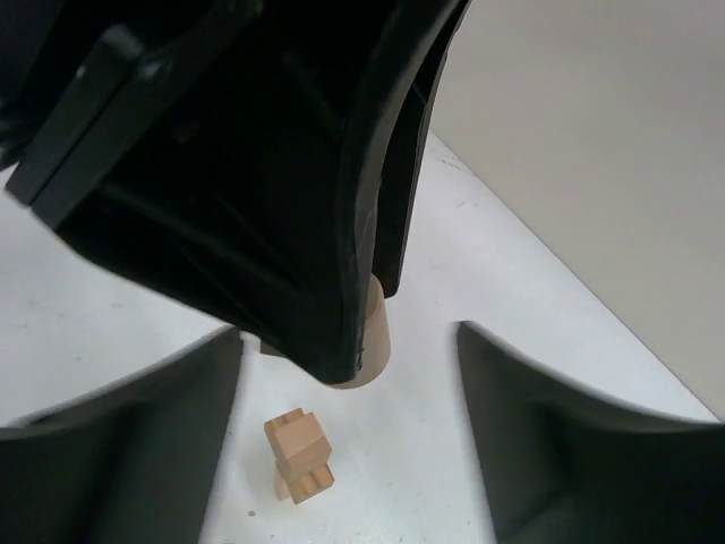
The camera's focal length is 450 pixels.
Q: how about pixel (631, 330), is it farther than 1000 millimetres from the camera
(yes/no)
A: no
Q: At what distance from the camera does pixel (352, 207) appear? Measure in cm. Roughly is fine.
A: roughly 7 centimetres
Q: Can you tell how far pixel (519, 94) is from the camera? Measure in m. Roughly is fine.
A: roughly 0.59 metres
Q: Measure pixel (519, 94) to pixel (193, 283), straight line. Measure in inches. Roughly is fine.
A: roughly 23 inches
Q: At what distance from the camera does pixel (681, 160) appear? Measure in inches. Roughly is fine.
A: roughly 18 inches
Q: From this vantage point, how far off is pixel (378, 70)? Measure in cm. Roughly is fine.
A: roughly 5 centimetres
